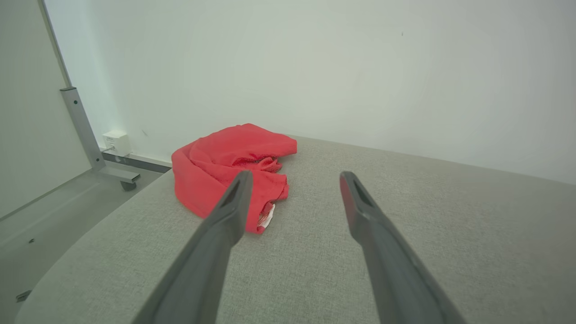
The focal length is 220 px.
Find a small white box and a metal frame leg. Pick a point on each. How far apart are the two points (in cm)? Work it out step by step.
Small white box: pixel (116, 141), depth ≈ 87.2 cm
Metal frame leg: pixel (83, 130), depth ≈ 77.0 cm
Difference in the image plane ≈ 5.9 cm
Depth difference = 87.2 − 77.0 = 10.2 cm
Straight-line distance = √(difference in the image plane² + depth difference²) = √(5.9² + 10.2²) = 11.8 cm
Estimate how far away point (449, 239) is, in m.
0.259
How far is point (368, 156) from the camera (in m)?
0.442
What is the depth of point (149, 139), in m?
0.885
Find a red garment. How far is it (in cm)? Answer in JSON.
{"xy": [225, 167], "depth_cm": 32.4}
